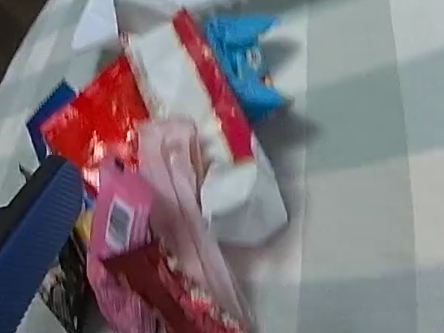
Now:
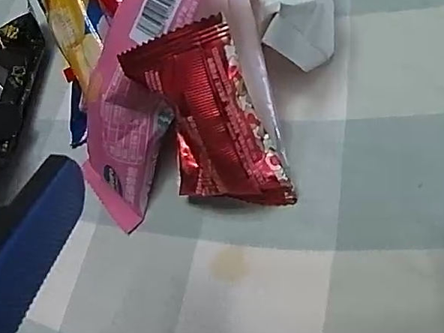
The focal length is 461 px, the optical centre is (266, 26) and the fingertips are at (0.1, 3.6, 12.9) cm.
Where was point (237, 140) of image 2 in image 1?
[195, 322]
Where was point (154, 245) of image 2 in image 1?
out of view
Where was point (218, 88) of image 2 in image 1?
[169, 290]
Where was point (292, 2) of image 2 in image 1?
[222, 209]
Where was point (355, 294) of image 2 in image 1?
out of view
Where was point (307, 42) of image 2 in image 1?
[255, 221]
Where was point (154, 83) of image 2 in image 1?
[125, 284]
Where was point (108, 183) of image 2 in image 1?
out of view
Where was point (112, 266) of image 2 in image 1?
out of view
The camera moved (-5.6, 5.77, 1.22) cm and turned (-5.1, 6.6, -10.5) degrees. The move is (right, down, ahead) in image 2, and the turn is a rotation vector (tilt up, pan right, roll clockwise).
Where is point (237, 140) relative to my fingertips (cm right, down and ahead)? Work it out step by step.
Match in image 1: (195, 322)
Lens distortion: too large to triangulate
Estimated depth ≈ 14.4 cm
Right of the camera = (x − centre x) × depth ÷ focal length = (237 − 266) × 14.4 ÷ 461 = -0.9 cm
Down from the camera = (y − centre y) × depth ÷ focal length = (140 − 26) × 14.4 ÷ 461 = 3.6 cm
Offset = (right, down, depth) − fingertips = (-0.9, 3.6, 14.4) − (0.1, 3.6, 12.9) = (-1.0, 0.0, 1.5) cm
Between the fingers? maybe
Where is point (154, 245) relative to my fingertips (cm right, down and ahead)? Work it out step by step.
Match in image 1: out of view, so can't triangulate
Estimated depth ≈ 16.3 cm
Right of the camera ≈ -4.4 cm
Down from the camera ≈ 8.6 cm
Offset = (right, down, depth) − fingertips = (-4.4, 8.6, 16.3) − (0.1, 3.6, 12.9) = (-4.5, 5.0, 3.4) cm
Between the fingers? no
